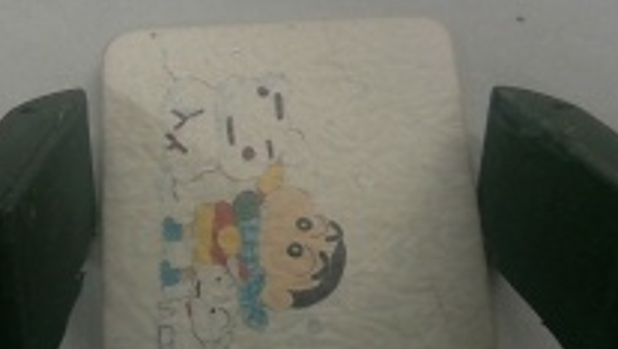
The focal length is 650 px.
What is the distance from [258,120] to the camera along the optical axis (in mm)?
89

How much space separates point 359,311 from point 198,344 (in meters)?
0.021

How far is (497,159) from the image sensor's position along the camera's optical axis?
89 mm

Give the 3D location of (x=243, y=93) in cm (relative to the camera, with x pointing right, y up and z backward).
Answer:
(-0.9, 1.1, -9.0)

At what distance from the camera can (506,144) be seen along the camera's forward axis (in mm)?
87

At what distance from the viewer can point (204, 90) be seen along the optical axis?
0.292 ft

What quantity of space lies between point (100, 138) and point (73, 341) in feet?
0.095

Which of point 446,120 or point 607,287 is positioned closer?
point 607,287

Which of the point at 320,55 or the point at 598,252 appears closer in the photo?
the point at 598,252

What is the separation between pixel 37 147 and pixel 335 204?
0.127 feet

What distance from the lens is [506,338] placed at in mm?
103

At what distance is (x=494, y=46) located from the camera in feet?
0.373

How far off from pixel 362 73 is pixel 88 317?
0.053m

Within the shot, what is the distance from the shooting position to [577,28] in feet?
0.382

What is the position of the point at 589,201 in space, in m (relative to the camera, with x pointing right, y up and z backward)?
(0.030, -0.003, -0.074)

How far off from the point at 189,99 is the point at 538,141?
0.045 meters

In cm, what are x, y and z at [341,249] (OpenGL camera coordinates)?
(0.4, -1.0, -8.7)

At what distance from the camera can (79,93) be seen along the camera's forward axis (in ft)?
0.284

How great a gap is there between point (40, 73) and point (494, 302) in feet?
0.261

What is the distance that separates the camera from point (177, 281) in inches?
3.30
